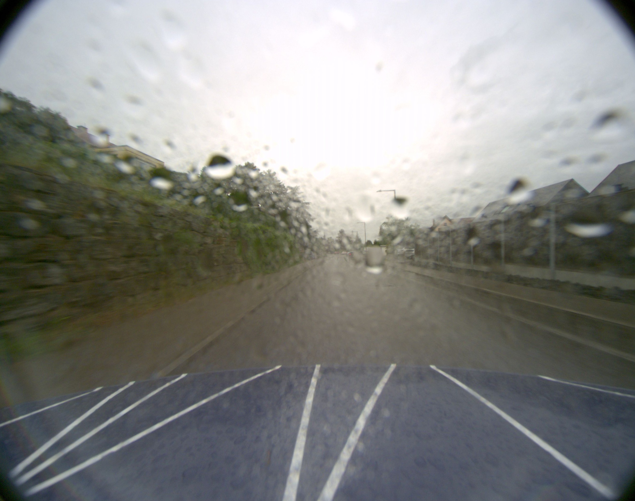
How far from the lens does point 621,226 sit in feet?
21.1

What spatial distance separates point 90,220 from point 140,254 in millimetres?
1266

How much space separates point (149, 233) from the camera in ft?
21.4

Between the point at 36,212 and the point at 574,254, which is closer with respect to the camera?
the point at 36,212

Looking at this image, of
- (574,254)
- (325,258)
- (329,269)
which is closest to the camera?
(574,254)

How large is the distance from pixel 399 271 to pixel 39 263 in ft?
52.8

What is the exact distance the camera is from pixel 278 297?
27.2 feet

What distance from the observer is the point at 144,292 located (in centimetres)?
567

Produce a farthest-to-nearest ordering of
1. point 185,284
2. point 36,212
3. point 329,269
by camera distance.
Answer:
1. point 329,269
2. point 185,284
3. point 36,212

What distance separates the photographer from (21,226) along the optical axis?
369cm

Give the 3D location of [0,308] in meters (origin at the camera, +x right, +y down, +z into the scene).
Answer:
(-4.60, 0.81, 3.22)

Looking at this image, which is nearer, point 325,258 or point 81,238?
point 81,238

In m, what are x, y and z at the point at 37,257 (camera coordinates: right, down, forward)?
(-4.82, 0.07, 3.82)

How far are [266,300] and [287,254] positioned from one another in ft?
52.2

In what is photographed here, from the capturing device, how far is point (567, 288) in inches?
288

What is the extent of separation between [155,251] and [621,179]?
35.8 meters

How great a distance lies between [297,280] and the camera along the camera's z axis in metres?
12.9

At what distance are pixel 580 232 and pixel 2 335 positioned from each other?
14.2m

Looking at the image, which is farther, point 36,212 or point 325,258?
point 325,258

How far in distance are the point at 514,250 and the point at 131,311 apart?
14236 mm

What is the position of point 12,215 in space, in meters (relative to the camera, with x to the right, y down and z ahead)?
(-5.16, -0.63, 3.76)

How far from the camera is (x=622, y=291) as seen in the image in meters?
6.44

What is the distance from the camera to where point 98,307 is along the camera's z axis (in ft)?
14.7
